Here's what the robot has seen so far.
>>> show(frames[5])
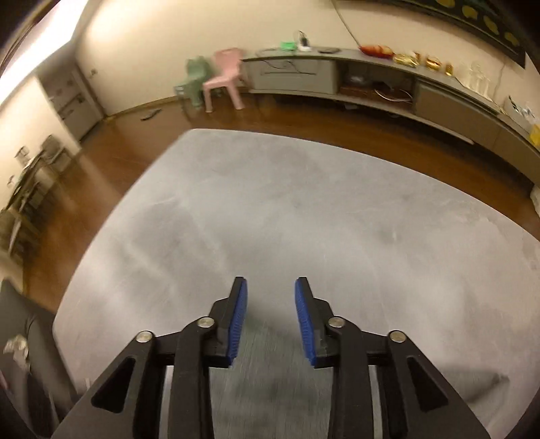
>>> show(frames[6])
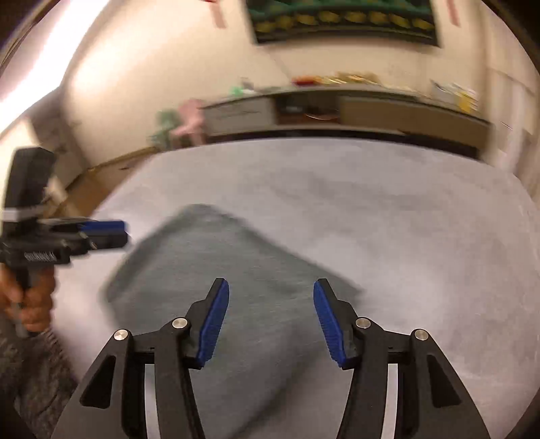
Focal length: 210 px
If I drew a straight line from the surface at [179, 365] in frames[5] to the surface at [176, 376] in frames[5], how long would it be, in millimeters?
6 millimeters
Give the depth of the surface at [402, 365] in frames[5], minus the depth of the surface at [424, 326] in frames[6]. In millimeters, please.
-45 millimeters
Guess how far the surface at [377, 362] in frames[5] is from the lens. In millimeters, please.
68 millimeters
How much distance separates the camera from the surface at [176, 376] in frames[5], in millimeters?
50 millimeters
